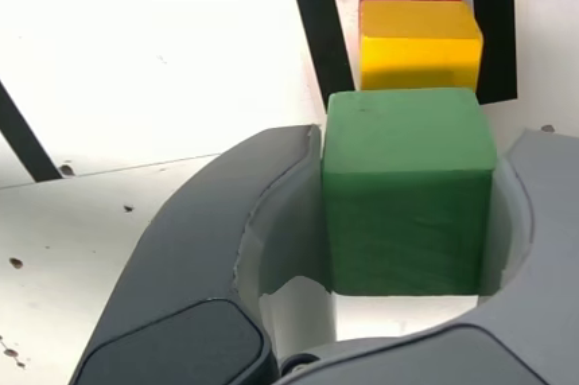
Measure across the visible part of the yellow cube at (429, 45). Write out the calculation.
Actual size ≈ 3.8 cm
Opposite edges: (361, 45), (481, 45)
Size in pixels = 481 - 361 = 120 px
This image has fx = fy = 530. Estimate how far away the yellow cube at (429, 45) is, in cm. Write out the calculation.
Depth = focal length × actual size / size in pixels = 530 × 3.8 / 120 = 16.8 cm
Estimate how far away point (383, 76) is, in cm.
17.6
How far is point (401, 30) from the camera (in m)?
0.174
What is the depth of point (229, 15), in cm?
25.2
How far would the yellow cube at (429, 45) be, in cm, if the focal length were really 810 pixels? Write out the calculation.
Depth = focal length × actual size / size in pixels = 810 × 3.8 / 120 = 25.6 cm
